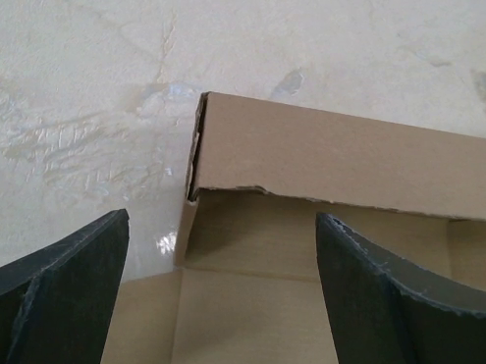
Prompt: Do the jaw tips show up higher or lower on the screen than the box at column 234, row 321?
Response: higher

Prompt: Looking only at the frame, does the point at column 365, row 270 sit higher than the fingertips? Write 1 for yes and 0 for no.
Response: 0

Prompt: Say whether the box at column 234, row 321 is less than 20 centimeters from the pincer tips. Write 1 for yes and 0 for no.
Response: 1

